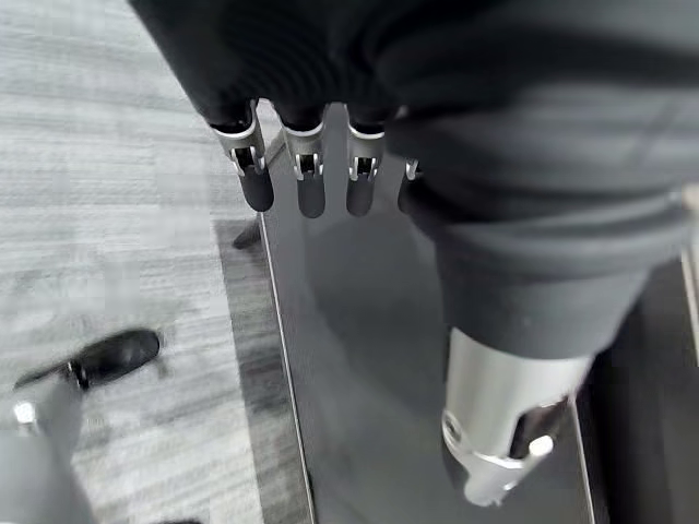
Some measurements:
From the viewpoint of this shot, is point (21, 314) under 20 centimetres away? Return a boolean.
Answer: False
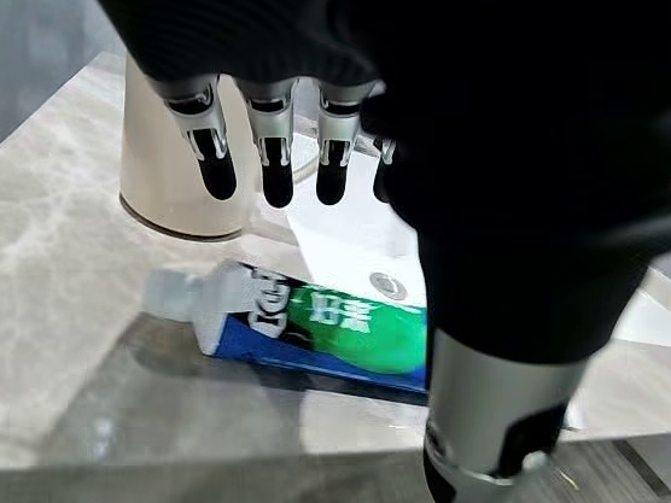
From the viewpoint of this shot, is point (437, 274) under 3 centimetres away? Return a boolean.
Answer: False
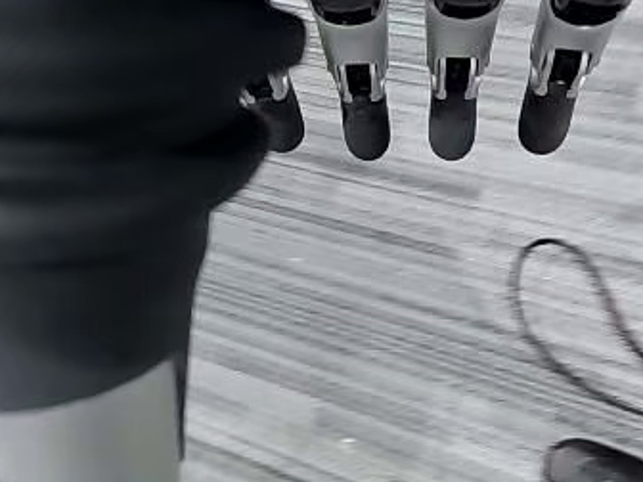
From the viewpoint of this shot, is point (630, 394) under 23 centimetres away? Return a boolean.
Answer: False
